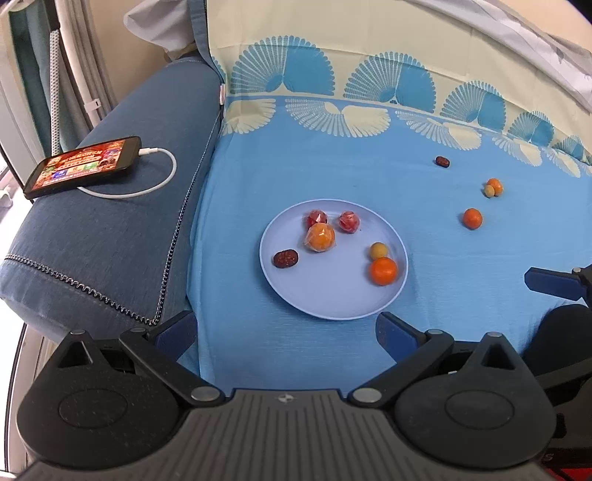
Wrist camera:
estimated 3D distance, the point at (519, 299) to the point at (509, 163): 46.2 centimetres
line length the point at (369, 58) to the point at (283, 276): 60.4 centimetres
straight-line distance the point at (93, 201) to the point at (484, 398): 32.9 centimetres
